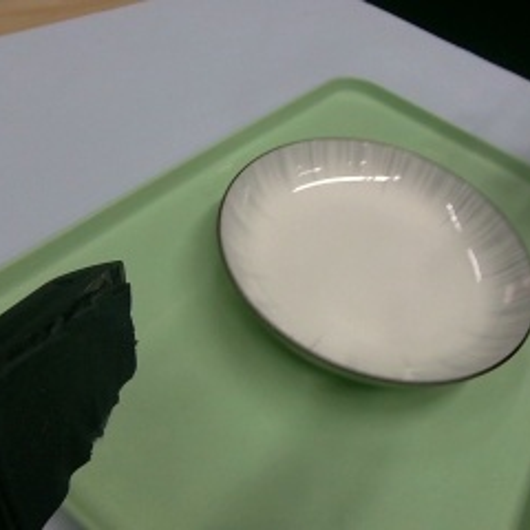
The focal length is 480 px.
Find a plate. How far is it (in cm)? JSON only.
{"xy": [378, 263], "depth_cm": 29.0}
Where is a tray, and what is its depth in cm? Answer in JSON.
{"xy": [252, 442], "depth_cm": 21.1}
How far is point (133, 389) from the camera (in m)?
0.214
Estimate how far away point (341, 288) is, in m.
0.271
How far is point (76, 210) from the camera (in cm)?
27.6
